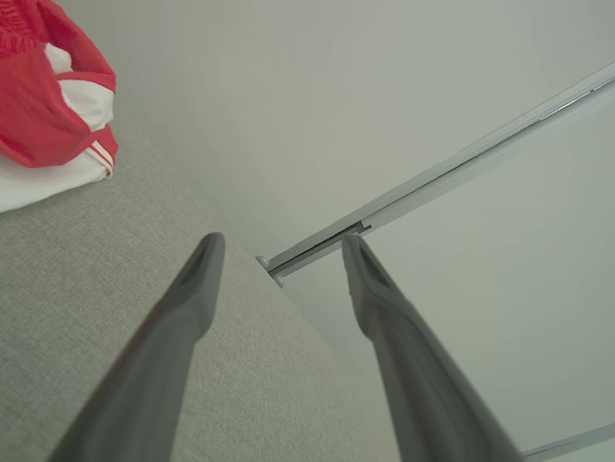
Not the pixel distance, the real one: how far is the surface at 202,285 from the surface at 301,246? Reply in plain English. About 0.704 meters.
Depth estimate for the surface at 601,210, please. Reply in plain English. It's about 0.719 meters away.
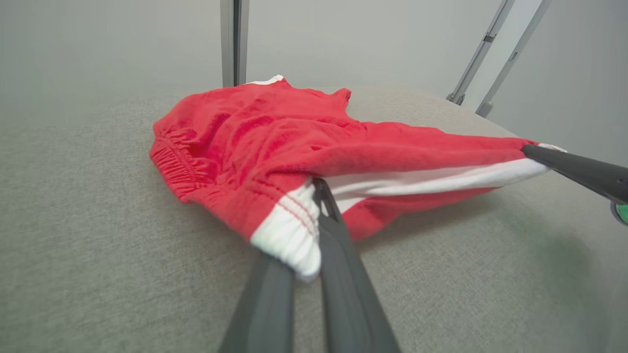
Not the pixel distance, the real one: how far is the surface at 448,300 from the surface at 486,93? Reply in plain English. About 1.338 meters.
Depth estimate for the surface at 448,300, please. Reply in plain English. It's about 0.163 meters away.
